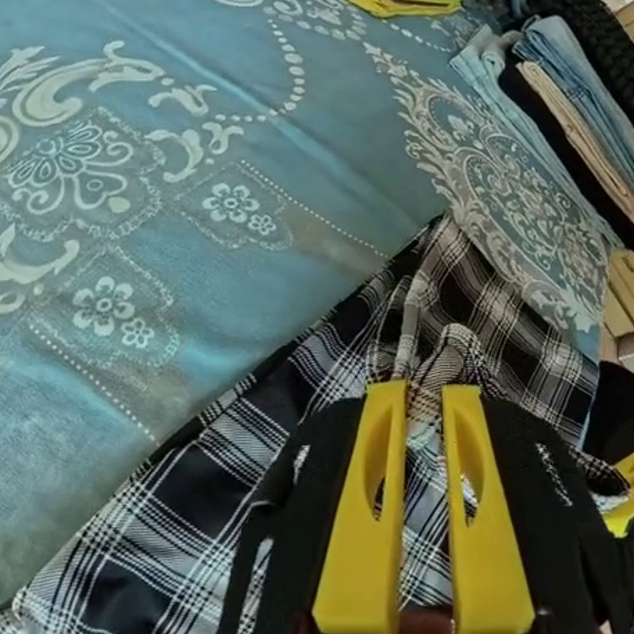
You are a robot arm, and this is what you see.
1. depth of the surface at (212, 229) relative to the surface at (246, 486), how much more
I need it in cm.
8
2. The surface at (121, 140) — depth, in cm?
32
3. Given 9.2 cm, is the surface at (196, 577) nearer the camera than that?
Nope.
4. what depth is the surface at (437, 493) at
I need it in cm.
29
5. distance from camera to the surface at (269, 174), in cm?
37
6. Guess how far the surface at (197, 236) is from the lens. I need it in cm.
32
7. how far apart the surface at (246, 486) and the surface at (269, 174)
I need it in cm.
27
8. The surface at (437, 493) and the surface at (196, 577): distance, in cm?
20
